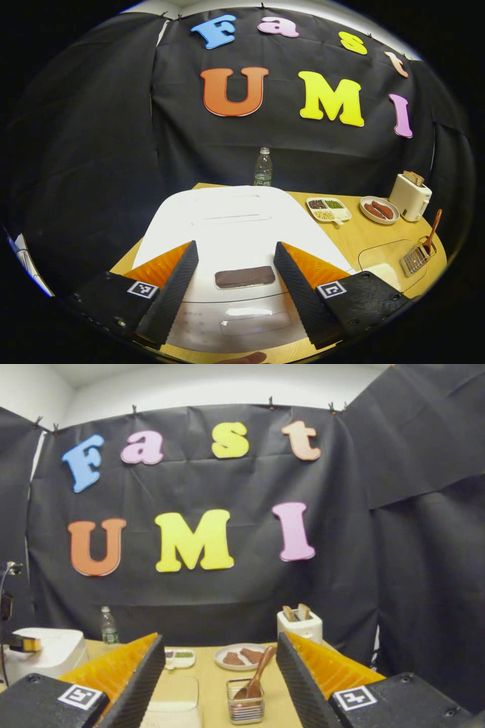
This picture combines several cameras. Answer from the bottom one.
which farther the sausage plate near (240, 658) vs the chopstick holder near (247, 706):
sausage plate
real distance the point at (98, 636) to the chopstick holder near (247, 706) (cm):
89.3
the point at (264, 390) depth estimate (cm):
139.4
the point at (198, 551)-the point at (240, 391) closer to camera:
point at (198, 551)
the point at (141, 460) distance from lens (cm):
111.5
